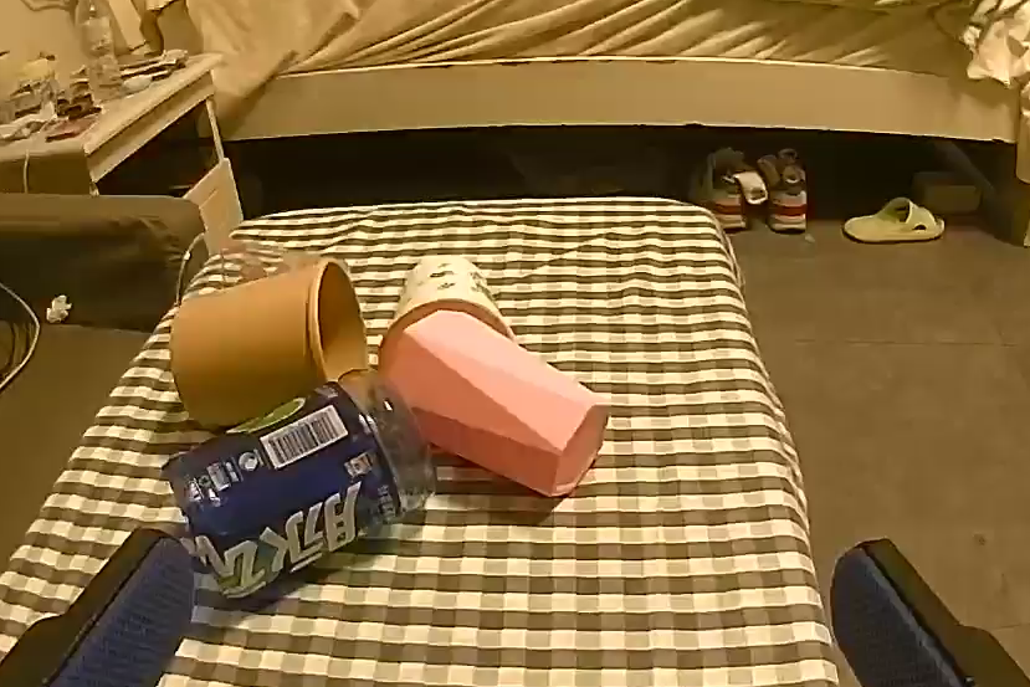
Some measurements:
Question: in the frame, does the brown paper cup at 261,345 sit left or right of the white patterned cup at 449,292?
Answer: left

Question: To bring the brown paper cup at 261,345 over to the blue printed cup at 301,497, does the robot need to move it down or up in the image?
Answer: down

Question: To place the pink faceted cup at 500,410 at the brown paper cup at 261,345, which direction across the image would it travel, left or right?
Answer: left

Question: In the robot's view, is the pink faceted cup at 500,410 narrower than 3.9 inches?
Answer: yes

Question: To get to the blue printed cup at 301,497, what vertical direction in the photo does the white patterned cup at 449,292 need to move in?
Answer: down

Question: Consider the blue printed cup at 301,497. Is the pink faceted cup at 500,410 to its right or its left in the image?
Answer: right

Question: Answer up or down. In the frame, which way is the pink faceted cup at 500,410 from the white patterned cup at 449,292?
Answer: down

